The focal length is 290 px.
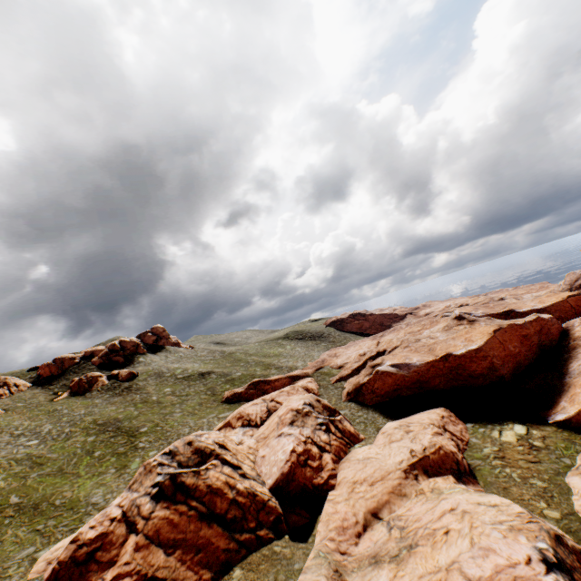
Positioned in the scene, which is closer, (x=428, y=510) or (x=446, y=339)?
(x=428, y=510)

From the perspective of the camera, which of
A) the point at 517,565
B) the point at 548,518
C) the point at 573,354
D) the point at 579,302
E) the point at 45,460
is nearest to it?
the point at 517,565

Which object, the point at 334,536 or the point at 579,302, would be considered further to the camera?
the point at 579,302

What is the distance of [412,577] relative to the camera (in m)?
18.0

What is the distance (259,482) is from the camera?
28.9 metres

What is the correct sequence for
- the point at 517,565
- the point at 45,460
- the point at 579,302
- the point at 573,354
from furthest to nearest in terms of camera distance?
the point at 579,302 → the point at 573,354 → the point at 45,460 → the point at 517,565

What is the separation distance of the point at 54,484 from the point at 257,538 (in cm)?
2557

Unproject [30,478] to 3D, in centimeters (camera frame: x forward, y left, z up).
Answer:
(3366, 3013, -2182)

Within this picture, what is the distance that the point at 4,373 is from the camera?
74688 mm

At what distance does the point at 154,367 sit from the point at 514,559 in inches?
2695

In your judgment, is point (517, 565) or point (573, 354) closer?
point (517, 565)

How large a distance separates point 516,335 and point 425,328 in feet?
79.2

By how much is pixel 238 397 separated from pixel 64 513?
27818 millimetres

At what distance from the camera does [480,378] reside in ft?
151

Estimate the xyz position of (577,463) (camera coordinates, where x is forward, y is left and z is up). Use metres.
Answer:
(27.77, -27.46, -16.53)

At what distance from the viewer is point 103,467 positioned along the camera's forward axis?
35938 mm

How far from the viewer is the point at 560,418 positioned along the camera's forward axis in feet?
115

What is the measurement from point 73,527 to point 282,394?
2915cm

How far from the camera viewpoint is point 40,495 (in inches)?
1226

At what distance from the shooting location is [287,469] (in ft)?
92.3

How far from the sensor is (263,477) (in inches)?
1194

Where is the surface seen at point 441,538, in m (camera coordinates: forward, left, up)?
(18.81, -9.79, -16.08)

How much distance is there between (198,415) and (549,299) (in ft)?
258
